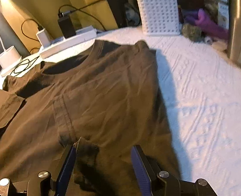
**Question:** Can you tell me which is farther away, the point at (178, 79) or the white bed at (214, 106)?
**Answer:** the point at (178, 79)

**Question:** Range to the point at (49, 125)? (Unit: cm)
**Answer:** ~17.3 cm

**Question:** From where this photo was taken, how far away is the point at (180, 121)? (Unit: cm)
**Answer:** ~14.9 cm

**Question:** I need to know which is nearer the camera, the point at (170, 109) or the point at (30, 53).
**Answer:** the point at (170, 109)

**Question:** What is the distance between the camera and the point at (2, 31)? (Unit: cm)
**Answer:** ~31.1 cm

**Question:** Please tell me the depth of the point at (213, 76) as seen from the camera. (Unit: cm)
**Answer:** ~18.8 cm

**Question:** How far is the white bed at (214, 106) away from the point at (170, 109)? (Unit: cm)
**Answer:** ~6.6 cm

